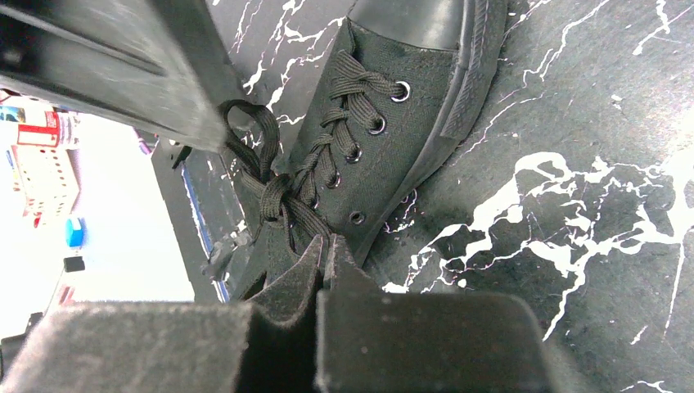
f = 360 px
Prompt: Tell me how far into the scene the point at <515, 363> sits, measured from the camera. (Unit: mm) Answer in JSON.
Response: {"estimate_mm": 30}

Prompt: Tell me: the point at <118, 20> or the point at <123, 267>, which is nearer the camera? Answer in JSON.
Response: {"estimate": "point at <118, 20>"}

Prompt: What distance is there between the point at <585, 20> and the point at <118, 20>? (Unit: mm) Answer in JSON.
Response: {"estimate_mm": 181}

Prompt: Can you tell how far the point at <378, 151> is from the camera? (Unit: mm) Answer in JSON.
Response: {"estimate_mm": 156}

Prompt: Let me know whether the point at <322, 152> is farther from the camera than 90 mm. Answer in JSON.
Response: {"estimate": true}

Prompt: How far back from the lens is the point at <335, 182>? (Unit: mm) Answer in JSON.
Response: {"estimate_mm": 164}

